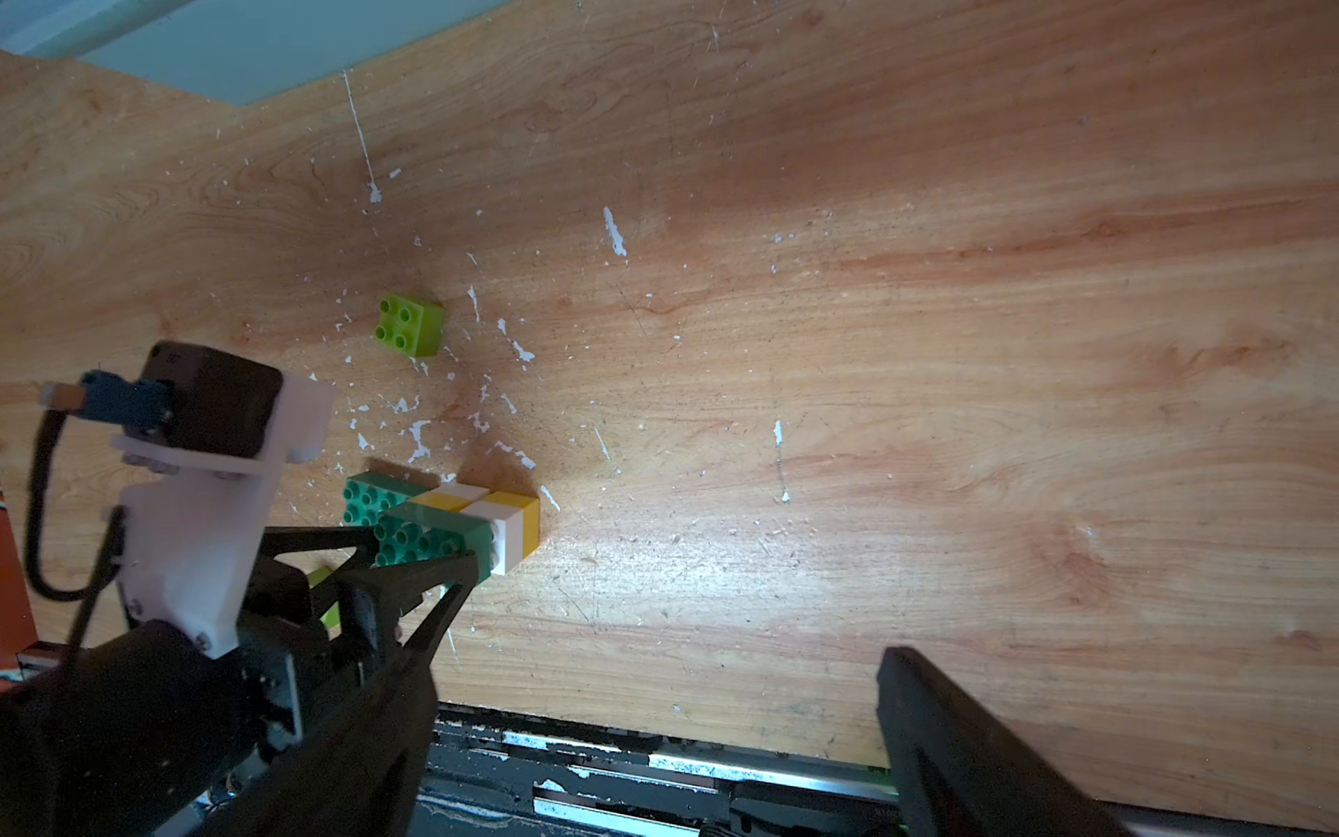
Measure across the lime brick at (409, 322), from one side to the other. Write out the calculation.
True span ≈ 3.1 cm
Edge pixels: (402, 352), (415, 301)
Span in the image = √((415 − 402)² + (352 − 301)²) = 53 px
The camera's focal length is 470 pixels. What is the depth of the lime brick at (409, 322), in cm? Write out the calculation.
Distance from the camera = focal length × true span ÷ span in the image = 470 × 3.1 ÷ 53 = 27.5 cm
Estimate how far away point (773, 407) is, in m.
0.25
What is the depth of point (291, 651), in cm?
15.8
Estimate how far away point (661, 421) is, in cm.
27.2
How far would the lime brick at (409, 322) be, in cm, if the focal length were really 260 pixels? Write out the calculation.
Distance from the camera = focal length × true span ÷ span in the image = 260 × 3.1 ÷ 53 = 15.2 cm
